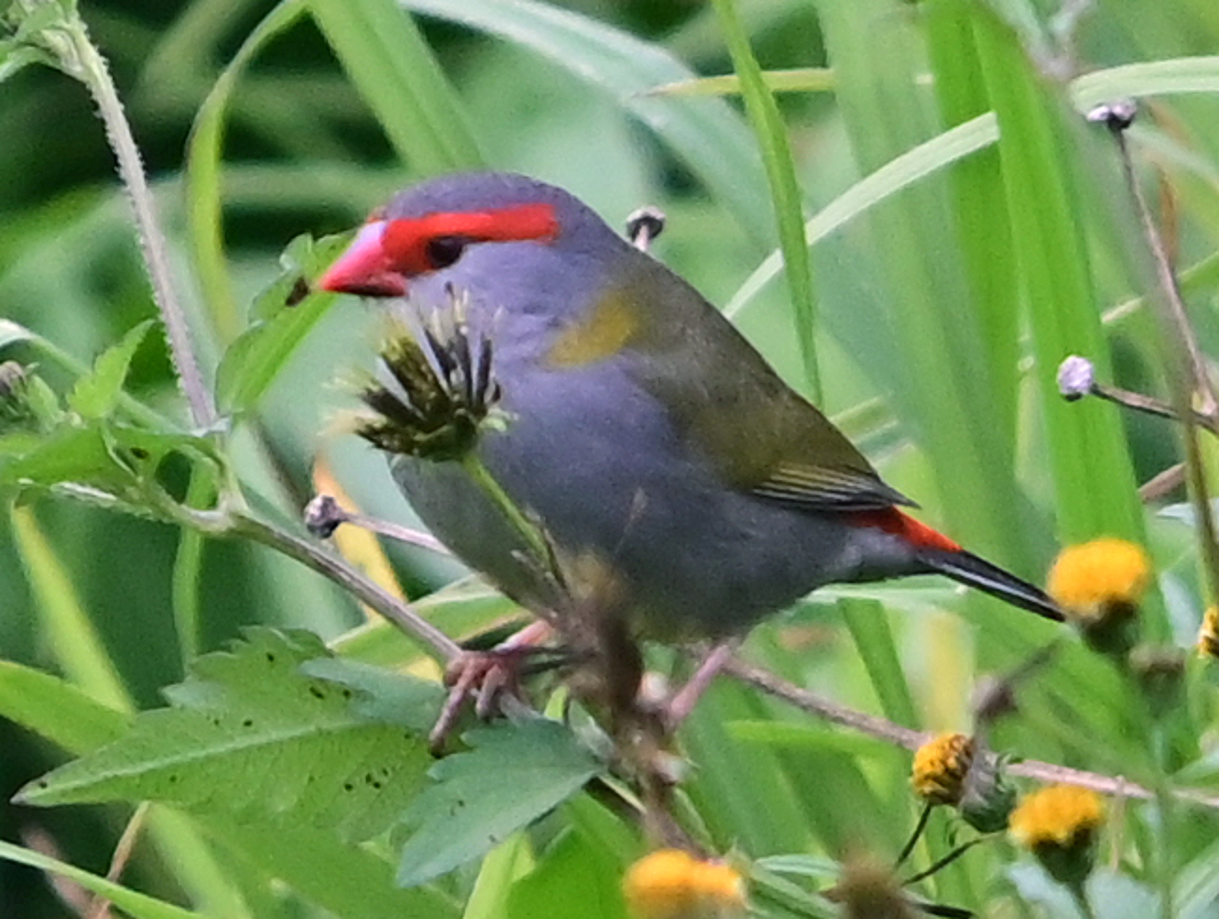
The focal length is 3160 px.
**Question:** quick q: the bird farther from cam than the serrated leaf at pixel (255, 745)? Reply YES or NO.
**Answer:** YES

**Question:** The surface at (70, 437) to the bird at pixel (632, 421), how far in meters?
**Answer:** Around 0.120m, point to point.

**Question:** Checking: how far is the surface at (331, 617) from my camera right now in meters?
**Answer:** Depth: 0.542m.

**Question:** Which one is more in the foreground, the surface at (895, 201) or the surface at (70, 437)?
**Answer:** The surface at (70, 437).

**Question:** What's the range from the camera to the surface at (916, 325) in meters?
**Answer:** Approximately 0.423m.

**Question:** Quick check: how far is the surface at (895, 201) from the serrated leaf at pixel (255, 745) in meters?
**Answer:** ~0.151m

